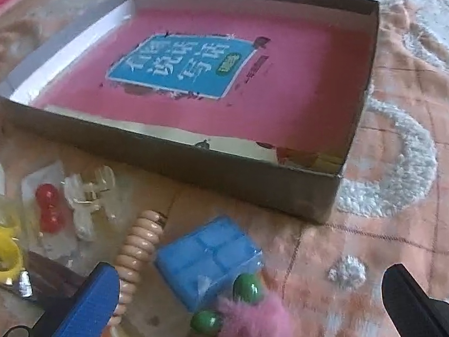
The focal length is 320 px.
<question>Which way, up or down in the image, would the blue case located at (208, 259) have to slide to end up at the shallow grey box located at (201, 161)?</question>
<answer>up</answer>
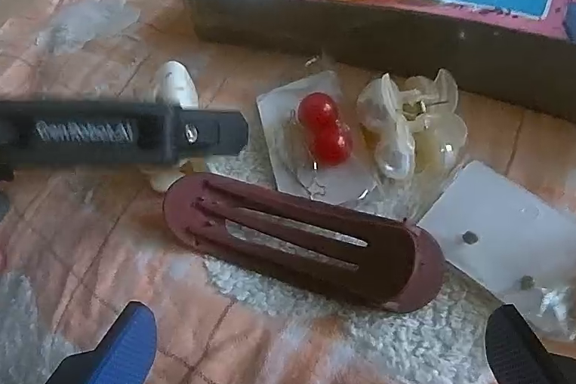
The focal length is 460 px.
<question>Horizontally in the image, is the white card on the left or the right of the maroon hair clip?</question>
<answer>right</answer>
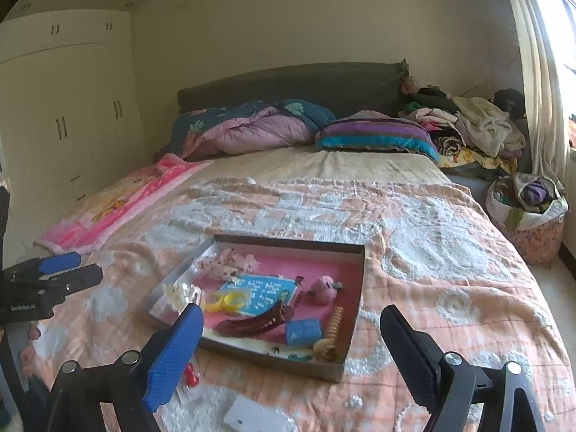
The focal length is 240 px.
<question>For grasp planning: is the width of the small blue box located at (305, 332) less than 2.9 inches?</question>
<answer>yes</answer>
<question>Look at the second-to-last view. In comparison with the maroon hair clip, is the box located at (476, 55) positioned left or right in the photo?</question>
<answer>right</answer>
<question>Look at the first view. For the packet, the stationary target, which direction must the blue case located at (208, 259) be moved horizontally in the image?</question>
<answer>left</answer>
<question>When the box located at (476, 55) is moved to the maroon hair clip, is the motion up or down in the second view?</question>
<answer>down</answer>
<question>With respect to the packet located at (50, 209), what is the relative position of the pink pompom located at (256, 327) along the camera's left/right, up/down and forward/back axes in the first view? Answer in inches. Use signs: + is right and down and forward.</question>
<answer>[+5.0, +1.6, -2.0]</answer>
